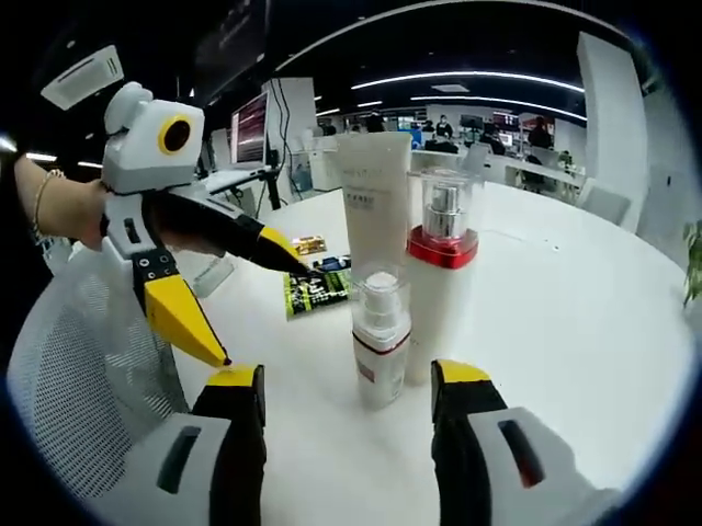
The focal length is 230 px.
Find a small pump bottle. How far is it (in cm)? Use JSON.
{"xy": [381, 340], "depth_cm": 11.6}
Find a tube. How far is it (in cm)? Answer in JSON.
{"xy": [375, 203], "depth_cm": 14.9}
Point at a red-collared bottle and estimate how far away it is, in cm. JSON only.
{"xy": [439, 285], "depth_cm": 12.3}
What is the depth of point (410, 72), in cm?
353.7
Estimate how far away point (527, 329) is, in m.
0.200
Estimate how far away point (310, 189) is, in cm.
396.9
